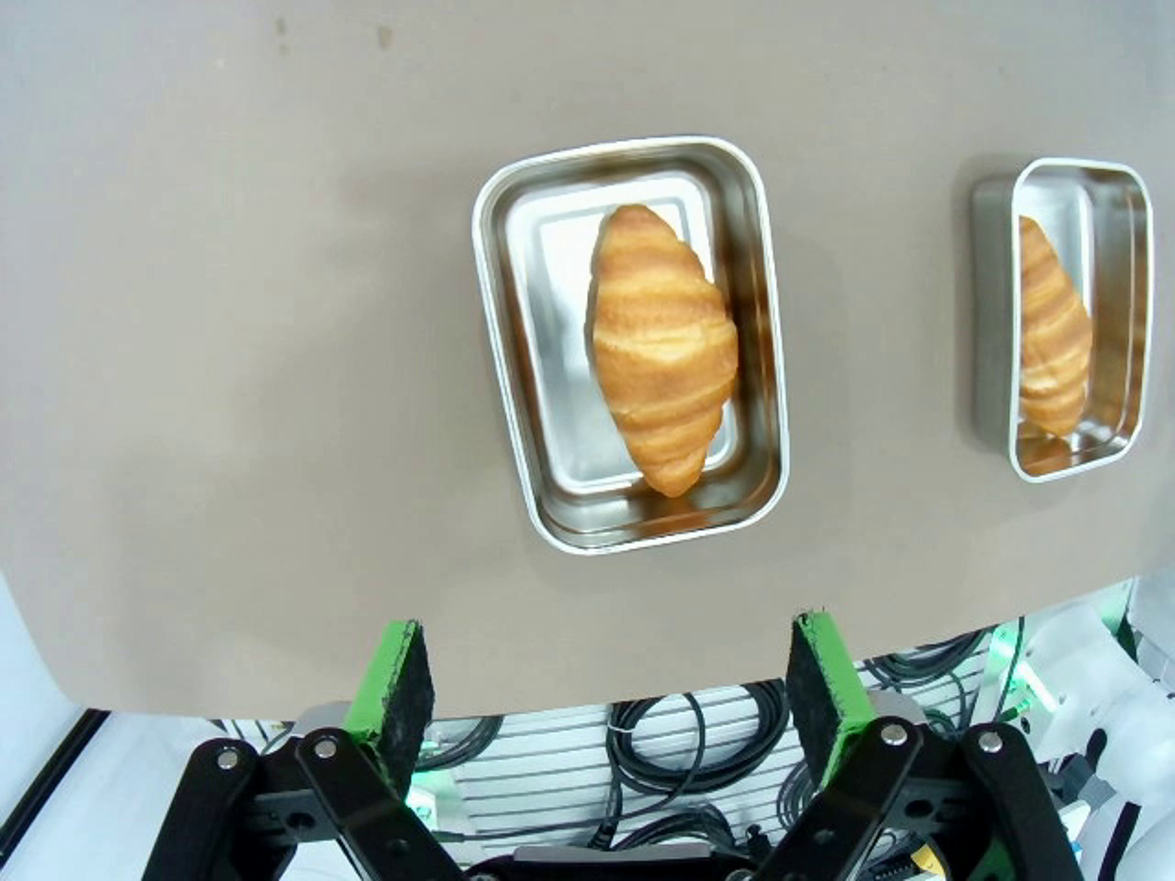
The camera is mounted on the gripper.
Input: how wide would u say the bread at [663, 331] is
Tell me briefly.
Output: 67 mm wide.
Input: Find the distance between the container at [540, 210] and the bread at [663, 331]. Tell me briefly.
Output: 90 mm or so.
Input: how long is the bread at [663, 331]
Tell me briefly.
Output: About 136 mm.
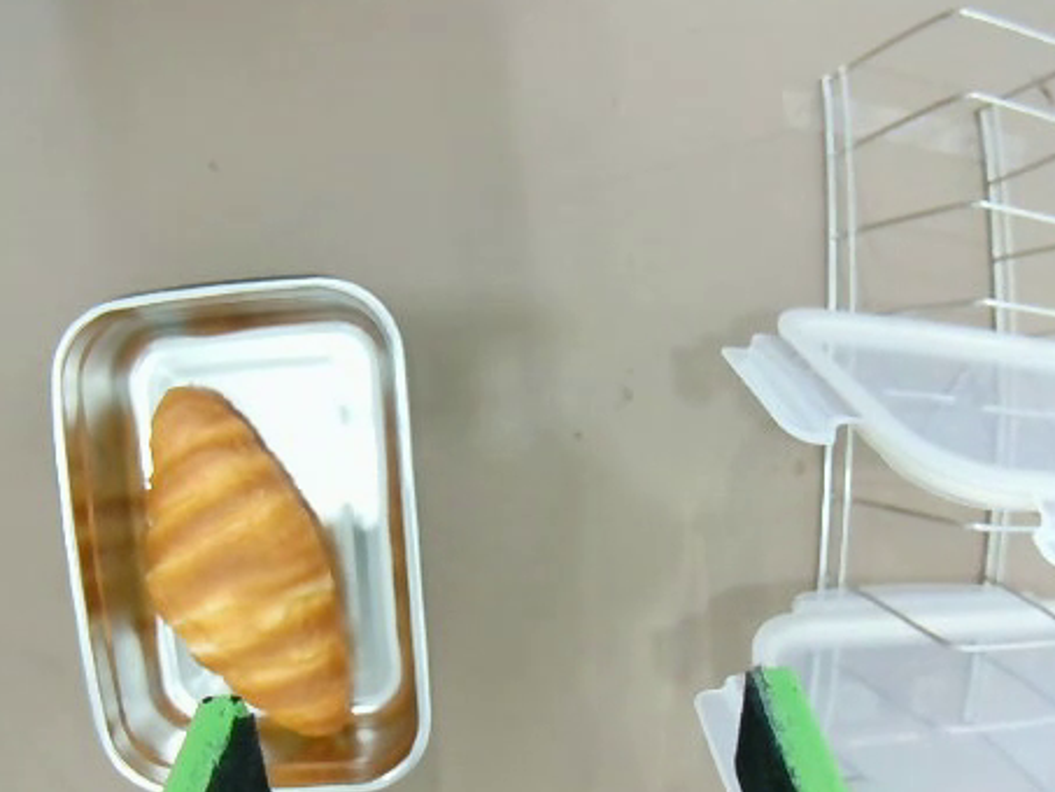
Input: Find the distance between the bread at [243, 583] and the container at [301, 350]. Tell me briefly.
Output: 96 mm or so.
